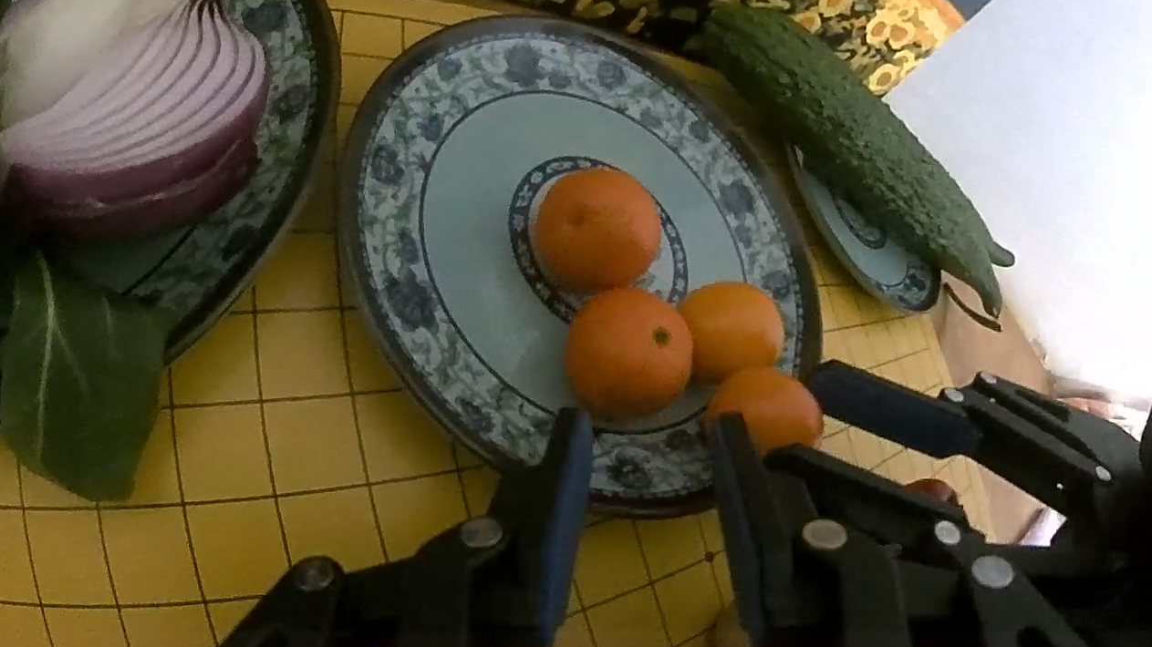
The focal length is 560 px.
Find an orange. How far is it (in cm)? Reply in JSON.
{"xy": [627, 351], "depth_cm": 13.5}
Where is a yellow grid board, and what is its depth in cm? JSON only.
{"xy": [288, 445], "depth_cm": 10.6}
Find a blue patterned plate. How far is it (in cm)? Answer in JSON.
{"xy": [897, 276], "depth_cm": 30.5}
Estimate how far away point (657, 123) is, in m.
0.220
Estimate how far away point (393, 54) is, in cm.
16.6
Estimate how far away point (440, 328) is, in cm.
13.3
